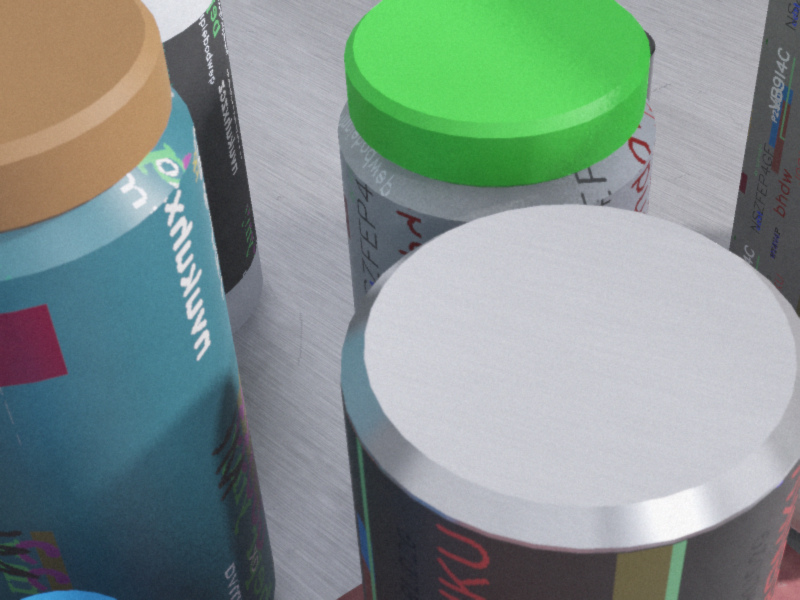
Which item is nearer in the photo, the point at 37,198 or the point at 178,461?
the point at 37,198

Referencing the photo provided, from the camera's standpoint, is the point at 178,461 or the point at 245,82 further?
the point at 245,82

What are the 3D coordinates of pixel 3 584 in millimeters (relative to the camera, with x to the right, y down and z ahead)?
(-74, 53, 248)

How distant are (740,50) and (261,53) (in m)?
0.169

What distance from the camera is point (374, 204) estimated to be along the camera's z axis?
265 mm

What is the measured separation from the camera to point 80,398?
0.214 m

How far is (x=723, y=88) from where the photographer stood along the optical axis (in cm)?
44.7

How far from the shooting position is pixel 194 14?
0.308m

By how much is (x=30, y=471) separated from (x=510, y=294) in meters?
0.085

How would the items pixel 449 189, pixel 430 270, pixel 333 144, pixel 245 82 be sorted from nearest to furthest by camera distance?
pixel 430 270 < pixel 449 189 < pixel 333 144 < pixel 245 82

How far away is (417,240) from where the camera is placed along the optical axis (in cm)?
26.3

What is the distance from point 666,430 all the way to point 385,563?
51 mm

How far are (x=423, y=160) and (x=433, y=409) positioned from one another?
70 millimetres

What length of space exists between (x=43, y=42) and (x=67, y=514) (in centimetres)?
8.1

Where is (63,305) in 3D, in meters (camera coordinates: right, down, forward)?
(-0.051, 0.001, 0.201)

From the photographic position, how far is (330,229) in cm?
40.2

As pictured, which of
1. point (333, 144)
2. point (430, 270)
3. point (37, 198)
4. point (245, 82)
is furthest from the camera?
point (245, 82)

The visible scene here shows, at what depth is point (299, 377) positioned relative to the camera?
1.170 feet

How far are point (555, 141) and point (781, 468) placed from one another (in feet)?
0.268

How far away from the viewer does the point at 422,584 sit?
203 mm

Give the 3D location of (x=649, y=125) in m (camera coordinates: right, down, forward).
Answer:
(0.051, -0.036, 0.272)

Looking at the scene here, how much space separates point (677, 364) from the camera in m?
0.201

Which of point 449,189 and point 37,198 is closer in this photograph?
point 37,198
